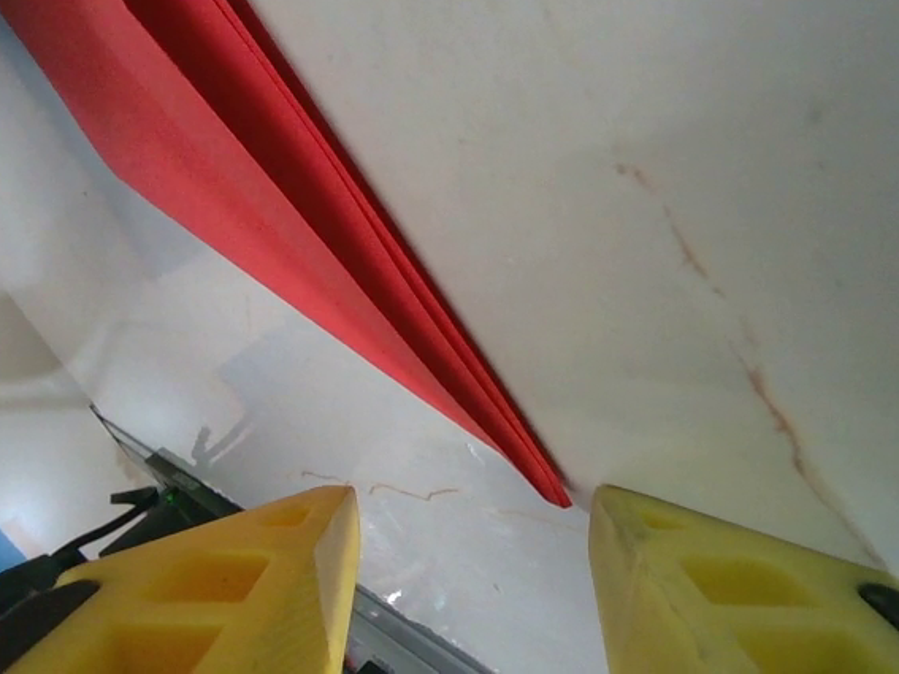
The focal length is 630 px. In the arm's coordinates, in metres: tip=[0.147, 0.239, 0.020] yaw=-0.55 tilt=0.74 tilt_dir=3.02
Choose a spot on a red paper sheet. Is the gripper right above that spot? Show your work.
Red paper sheet: pixel (119, 0)
Where the gripper would land: (517, 471)
Error right in the image ≈ -0.082 m
Error up in the image ≈ 0.055 m
Image right, in the arm's axes = (cos(yaw), sin(yaw)) = (cos(-0.55), sin(-0.55)) = (0.853, -0.523)
Image up, in the arm's axes = (-sin(yaw), cos(yaw)) = (0.523, 0.853)
Move = error right · image right + error up · image up = -0.082 · (0.853, -0.523) + 0.055 · (0.523, 0.853) = (-0.041, 0.090) m
New position = tip + move = (0.147, 0.239) + (-0.041, 0.090) = (0.106, 0.329) m
Distance to move = √((-0.041)² + 0.090²) = 0.099 m
Lined up (within 0.02 m)? 0.099 ≥ 0.02, so no
